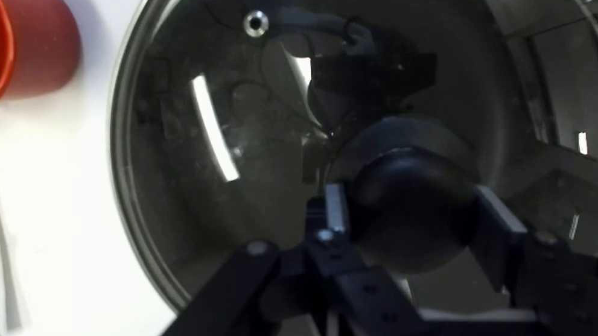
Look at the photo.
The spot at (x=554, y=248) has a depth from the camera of 118 millimetres.
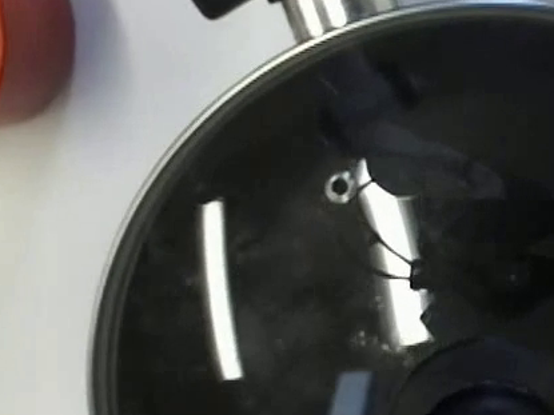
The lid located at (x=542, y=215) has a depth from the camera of 279 millimetres.
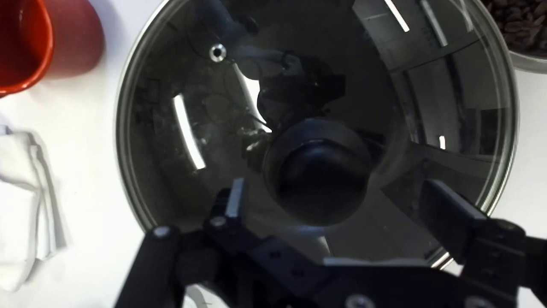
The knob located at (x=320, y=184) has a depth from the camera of 150 millimetres.
